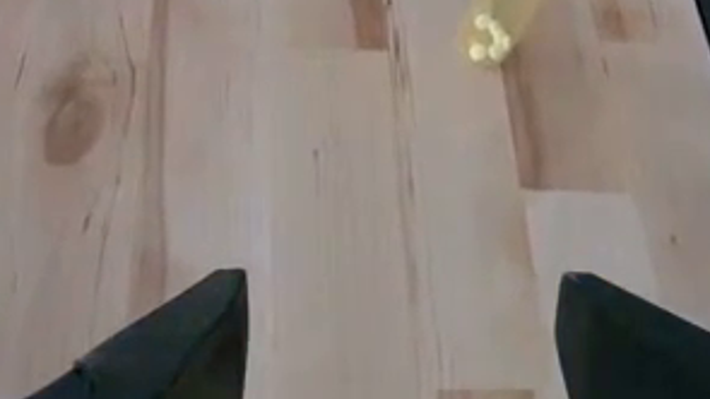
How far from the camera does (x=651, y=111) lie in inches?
11.99

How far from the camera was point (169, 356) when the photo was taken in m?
0.077

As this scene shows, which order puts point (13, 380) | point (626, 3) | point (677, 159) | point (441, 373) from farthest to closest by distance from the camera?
point (626, 3) > point (677, 159) > point (441, 373) > point (13, 380)

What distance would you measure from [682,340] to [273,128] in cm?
20.2

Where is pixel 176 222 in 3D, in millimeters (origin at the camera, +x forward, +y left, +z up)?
(251, 57, -7)

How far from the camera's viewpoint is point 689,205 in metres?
0.288

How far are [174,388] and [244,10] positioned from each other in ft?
0.781

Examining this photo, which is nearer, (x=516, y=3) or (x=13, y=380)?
(x=13, y=380)

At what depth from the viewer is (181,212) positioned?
0.253 meters

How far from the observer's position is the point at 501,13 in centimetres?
27.6

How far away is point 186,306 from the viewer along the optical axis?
9.1 cm

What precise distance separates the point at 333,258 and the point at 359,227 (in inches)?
0.57

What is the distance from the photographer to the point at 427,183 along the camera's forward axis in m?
0.273

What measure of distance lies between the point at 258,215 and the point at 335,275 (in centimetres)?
3.2

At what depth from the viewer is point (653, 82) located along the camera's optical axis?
0.311 meters

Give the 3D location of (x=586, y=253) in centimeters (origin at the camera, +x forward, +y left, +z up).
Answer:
(27.2, -8.0, -1.9)

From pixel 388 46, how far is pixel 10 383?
0.173 meters

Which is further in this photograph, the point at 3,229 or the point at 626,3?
the point at 626,3

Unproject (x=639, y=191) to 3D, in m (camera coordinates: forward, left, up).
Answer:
(0.288, -0.104, 0.003)

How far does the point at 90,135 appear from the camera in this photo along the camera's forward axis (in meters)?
0.258

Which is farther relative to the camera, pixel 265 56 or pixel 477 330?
pixel 265 56

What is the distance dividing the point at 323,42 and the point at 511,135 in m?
0.078

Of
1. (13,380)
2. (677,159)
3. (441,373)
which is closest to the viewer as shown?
(13,380)
